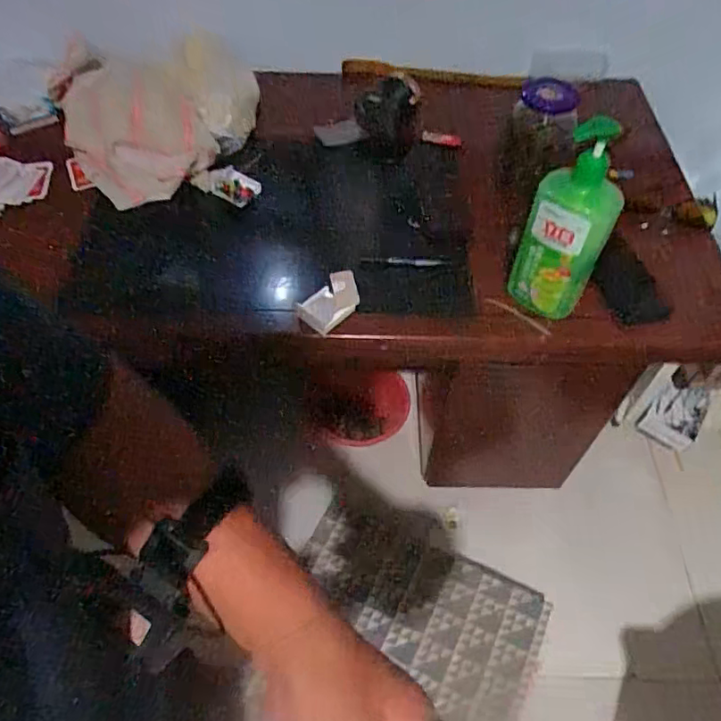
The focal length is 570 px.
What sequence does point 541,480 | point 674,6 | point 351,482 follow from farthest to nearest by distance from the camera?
point 351,482
point 541,480
point 674,6

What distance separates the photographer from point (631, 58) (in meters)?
1.142

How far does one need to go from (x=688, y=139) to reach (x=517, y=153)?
0.673 metres

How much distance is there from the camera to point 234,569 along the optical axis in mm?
357

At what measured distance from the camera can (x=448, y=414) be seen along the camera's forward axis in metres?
1.274

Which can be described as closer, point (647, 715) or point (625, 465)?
point (647, 715)

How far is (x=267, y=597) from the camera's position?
1.165ft

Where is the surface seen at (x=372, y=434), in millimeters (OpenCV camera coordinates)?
(29, 179, 1393)

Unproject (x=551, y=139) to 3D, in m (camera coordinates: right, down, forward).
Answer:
(0.298, -0.345, 0.894)

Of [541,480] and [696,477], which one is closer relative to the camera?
[541,480]

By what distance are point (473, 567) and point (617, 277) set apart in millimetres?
662

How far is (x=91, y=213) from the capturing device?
3.108 feet

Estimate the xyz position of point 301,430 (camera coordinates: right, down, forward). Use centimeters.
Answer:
(-14.3, 16.9, 138.1)

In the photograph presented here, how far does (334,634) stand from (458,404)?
93.7 cm

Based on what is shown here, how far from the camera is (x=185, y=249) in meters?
0.941

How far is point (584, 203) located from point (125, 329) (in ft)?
2.533

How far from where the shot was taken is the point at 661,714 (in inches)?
44.62

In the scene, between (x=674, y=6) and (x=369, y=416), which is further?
(x=369, y=416)

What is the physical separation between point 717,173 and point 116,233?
1375mm

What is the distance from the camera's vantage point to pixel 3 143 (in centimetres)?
101.6

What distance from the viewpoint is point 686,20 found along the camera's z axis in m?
1.038

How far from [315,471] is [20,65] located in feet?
3.319

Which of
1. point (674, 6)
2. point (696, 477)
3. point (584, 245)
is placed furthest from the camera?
point (696, 477)
